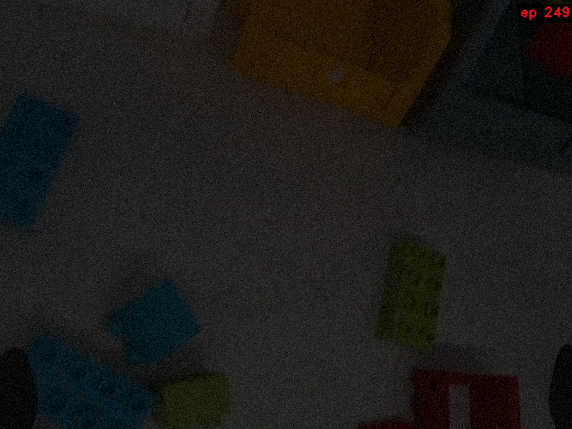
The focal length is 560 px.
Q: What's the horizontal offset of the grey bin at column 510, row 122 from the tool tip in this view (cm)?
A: 15.0cm right
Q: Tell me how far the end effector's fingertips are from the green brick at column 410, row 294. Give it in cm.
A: 26.6cm
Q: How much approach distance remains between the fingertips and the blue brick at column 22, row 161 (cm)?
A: 17.7cm
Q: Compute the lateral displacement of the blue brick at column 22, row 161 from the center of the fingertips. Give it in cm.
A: 13.0cm left
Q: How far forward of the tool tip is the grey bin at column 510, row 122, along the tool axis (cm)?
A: 28.3cm
